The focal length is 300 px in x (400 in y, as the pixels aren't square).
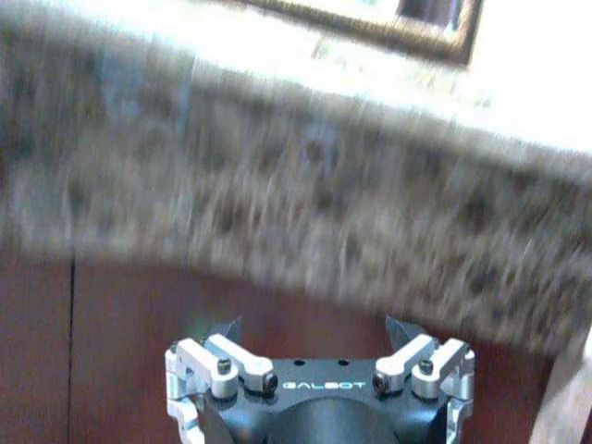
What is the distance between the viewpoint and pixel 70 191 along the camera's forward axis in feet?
1.151

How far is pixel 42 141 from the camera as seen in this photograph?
32.8 centimetres

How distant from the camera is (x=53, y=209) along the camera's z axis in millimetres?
351

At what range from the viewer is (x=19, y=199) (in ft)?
1.106

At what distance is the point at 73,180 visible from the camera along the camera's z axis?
0.347 meters

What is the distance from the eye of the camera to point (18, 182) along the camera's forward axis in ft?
1.089
